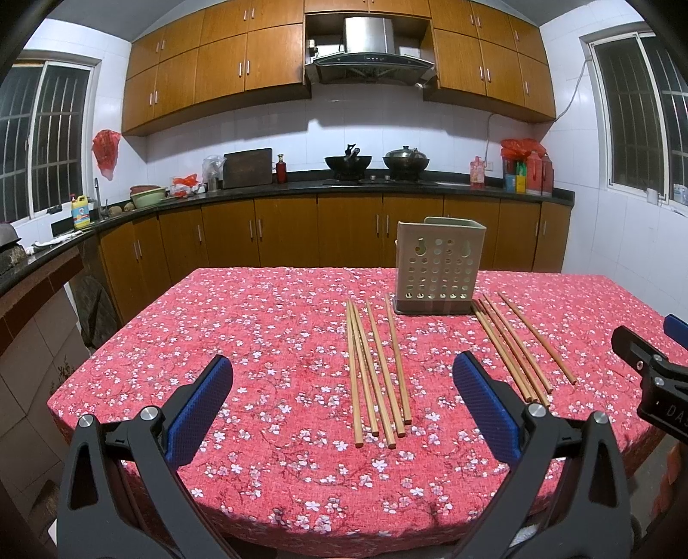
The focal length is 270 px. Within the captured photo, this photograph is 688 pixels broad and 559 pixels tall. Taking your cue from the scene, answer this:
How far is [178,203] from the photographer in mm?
1455

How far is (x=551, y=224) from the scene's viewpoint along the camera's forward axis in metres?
1.489

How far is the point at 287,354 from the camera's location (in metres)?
0.317

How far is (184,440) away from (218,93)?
2033mm

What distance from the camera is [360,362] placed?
296 millimetres

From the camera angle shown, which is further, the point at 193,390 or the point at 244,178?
the point at 244,178

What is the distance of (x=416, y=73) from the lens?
139.0 centimetres

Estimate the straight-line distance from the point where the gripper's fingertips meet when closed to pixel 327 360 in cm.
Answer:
18.9

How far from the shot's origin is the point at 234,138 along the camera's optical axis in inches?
71.45

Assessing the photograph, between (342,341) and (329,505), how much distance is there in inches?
8.66

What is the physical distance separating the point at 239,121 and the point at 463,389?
2314 mm

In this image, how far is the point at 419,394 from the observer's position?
0.823 feet

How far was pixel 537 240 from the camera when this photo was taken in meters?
1.542

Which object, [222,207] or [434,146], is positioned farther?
[434,146]

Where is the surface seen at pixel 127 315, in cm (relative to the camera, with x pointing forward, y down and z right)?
(118.5, 21.4, -128.3)

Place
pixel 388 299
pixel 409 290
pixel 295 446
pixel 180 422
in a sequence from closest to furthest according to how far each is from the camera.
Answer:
pixel 180 422 < pixel 295 446 < pixel 409 290 < pixel 388 299

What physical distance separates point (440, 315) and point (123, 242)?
1.641 m

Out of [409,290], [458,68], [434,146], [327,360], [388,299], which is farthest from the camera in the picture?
[434,146]

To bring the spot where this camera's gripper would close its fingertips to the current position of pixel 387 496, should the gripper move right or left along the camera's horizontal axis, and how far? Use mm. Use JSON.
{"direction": "right", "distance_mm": 34}

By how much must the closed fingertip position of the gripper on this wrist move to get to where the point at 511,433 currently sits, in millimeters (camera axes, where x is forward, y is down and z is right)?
(-73, 12, 51)

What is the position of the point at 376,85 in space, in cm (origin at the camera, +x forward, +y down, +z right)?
(166.6, -152.2, 26.4)

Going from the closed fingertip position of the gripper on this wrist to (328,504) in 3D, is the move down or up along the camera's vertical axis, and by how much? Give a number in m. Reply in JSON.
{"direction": "down", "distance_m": 0.132}

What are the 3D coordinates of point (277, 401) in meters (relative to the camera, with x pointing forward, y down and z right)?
(0.244, 0.124, -0.066)

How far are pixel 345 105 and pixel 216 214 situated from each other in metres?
1.263

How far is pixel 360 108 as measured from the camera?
1744mm

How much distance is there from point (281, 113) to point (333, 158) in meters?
0.703
